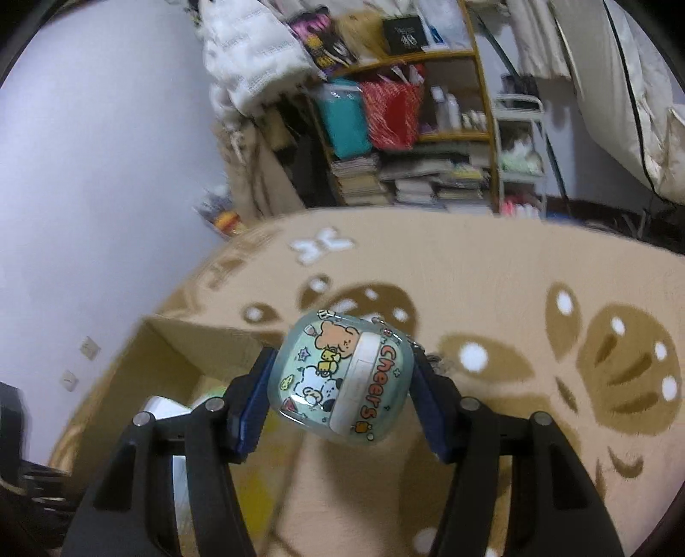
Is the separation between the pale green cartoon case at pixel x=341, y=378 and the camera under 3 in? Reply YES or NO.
NO
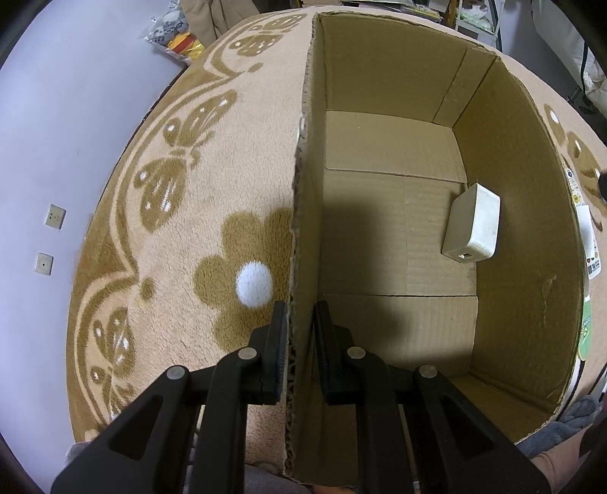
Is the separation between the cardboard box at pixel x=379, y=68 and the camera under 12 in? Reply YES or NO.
YES
